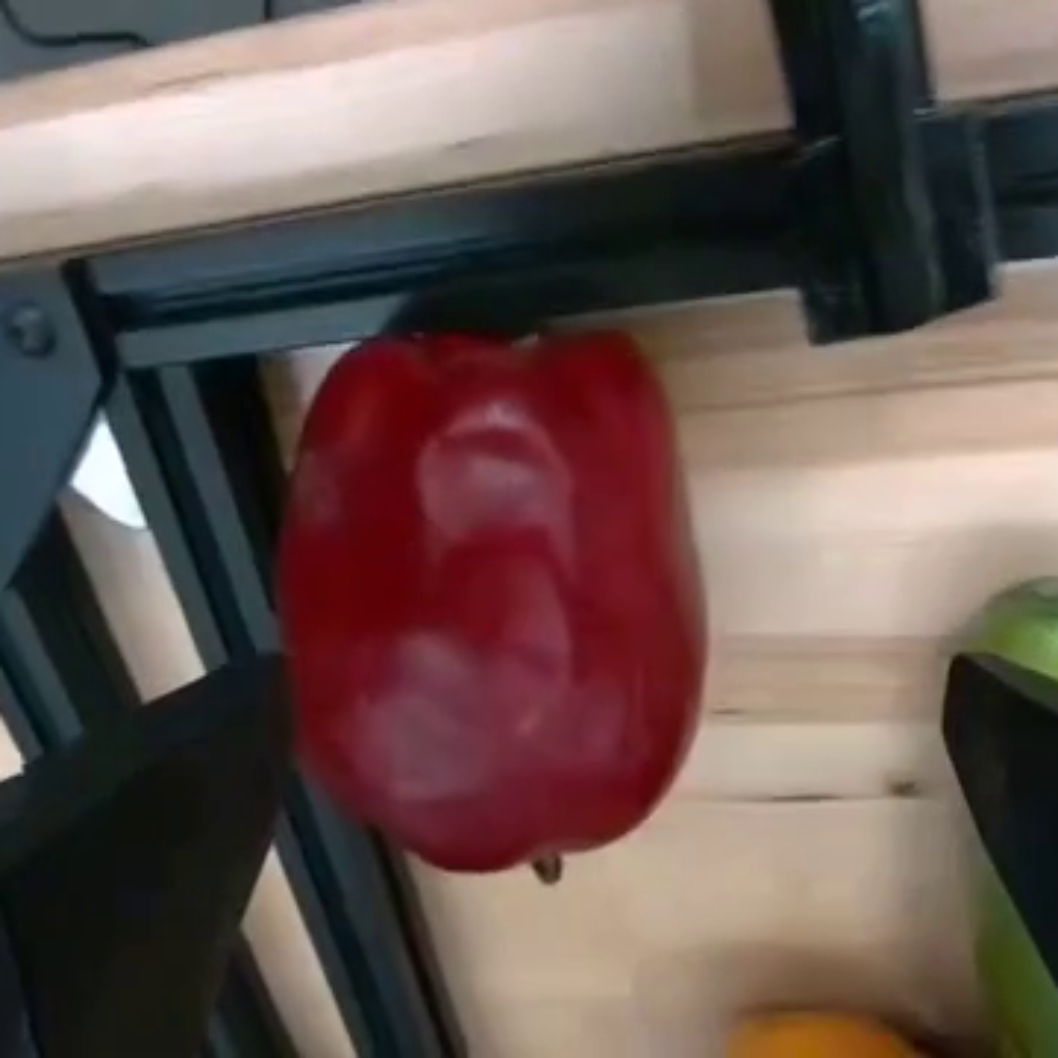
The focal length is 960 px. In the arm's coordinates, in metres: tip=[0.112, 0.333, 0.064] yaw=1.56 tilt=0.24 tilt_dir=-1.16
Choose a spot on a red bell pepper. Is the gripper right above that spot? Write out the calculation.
Red bell pepper: pixel (492, 601)
Going straight down, the gripper lands at: (653, 614)
Offset right in the picture: about -0.020 m
Offset up in the picture: about 0.005 m
Picture right, in the arm's axes = (cos(yaw), sin(yaw)) = (cos(1.56), sin(1.56)) = (0.011, 1.000)
Picture up, in the arm's axes = (-sin(yaw), cos(yaw)) = (-1.000, 0.011)
Move = offset right * picture right + offset up * picture up = -0.020 * (0.011, 1.000) + 0.005 * (-1.000, 0.011) = (-0.005, -0.020) m
Goal = tip + move = (0.112, 0.333) + (-0.005, -0.020) = (0.107, 0.313) m
Length of the move = sqrt((-0.005)^2 + (-0.020)^2) = 0.021 m
Lined up (within 0.02 m)? 0.021 >= 0.02, so no
